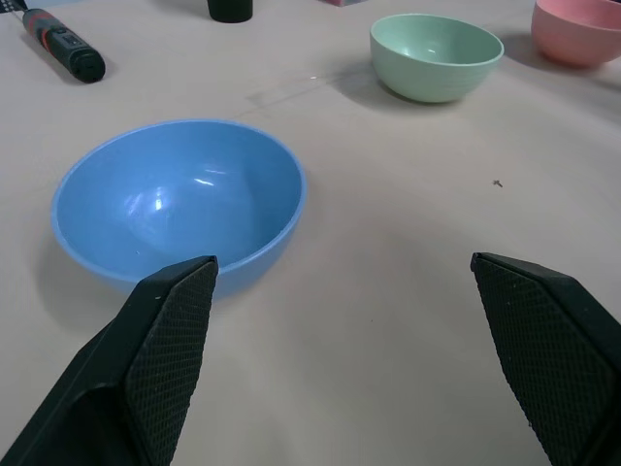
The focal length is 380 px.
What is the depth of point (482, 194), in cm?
30.7
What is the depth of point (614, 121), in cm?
39.2
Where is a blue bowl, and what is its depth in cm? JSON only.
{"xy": [179, 198], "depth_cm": 27.0}
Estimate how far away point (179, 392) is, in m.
0.074
